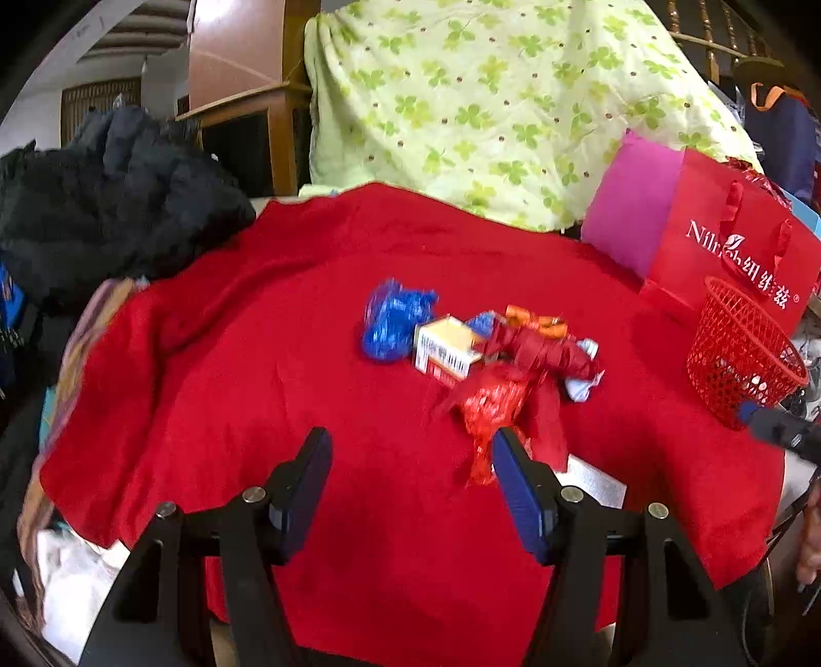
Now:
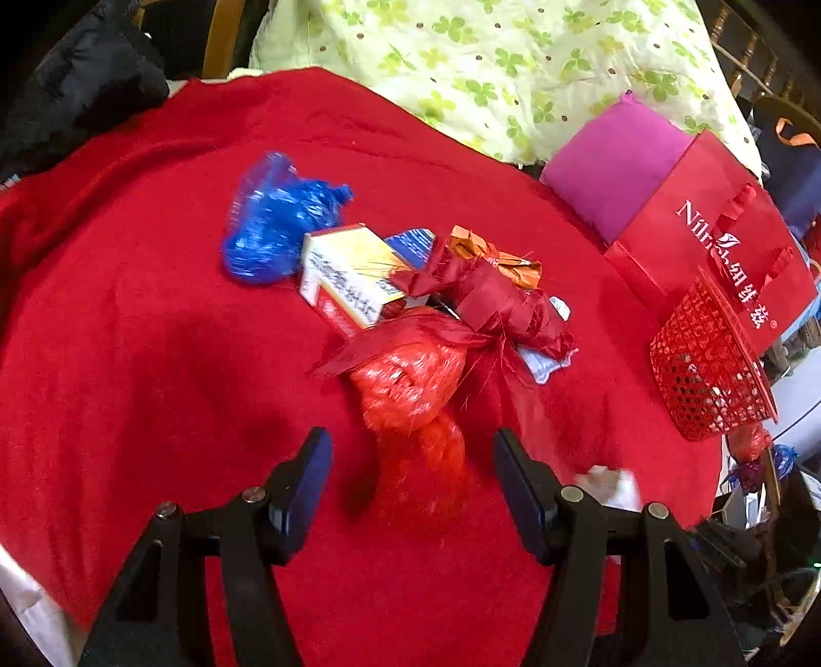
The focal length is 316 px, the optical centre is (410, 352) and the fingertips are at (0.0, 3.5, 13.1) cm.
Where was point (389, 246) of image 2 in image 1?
[468, 327]
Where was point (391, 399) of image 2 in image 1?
[481, 413]
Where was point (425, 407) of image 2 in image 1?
[501, 417]
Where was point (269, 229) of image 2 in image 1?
[391, 326]
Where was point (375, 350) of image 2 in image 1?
[468, 391]
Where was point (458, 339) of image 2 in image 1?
[518, 377]
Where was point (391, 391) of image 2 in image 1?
[481, 409]
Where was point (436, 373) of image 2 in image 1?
[506, 397]
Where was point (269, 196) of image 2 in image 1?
[390, 305]
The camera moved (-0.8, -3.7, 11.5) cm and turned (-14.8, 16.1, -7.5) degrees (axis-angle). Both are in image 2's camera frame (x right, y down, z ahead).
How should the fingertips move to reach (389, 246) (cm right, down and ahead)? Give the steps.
In image 1: (468, 327)
Lens distortion: small
With the camera's turn undone = (468, 327) rotated by (14.8, -16.1, 7.5) degrees = (387, 244)
Shift in x = 387 - 389 = -2 px, too small to triangulate
Estimated depth ≈ 21.9 cm
Right of the camera ≈ -1.5 cm
Down from the camera ≈ -7.7 cm
From the fingertips = (right, down, depth) - fingertips = (-1.5, -7.7, 21.9) - (0.0, 3.5, 13.1) = (-1.5, -11.2, 8.8) cm
Between the fingers? no
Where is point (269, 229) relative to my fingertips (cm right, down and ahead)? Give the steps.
In image 1: (391, 326)
Lens distortion: too large to triangulate
Estimated depth ≈ 17.7 cm
Right of the camera ≈ -9.0 cm
Down from the camera ≈ -7.9 cm
From the fingertips = (right, down, depth) - fingertips = (-9.0, -7.9, 17.7) - (0.0, 3.5, 13.1) = (-9.0, -11.4, 4.6) cm
Between the fingers? no
